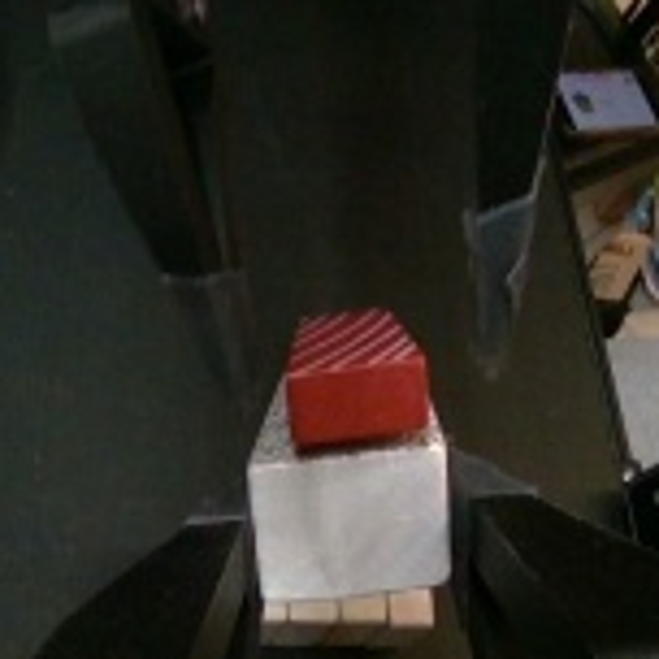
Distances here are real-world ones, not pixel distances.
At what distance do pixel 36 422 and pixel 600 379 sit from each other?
336 mm

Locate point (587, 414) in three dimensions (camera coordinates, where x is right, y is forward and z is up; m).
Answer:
(0.162, 0.424, -0.040)

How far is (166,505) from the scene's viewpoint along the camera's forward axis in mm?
327

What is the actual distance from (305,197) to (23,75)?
173 mm

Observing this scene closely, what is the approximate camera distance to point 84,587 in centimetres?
30.2

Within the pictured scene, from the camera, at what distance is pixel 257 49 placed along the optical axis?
46.4 centimetres

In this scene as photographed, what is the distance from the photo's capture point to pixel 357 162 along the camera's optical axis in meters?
0.451

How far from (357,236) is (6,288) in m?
0.201

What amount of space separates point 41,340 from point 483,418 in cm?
24.6

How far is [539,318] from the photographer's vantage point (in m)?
0.443

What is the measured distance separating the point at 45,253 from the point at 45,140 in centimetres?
5.7

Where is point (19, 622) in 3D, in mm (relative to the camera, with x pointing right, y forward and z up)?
(-135, 289, -96)

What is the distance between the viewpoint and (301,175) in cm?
43.3

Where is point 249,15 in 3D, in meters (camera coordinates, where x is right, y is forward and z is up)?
(-0.055, 0.473, 0.161)

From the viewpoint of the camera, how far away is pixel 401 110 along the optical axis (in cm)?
48.1

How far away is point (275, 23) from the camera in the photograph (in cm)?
47.7

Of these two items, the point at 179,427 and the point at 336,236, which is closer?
the point at 179,427

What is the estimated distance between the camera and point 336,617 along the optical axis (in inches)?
11.61

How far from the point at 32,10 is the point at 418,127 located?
9.98 inches
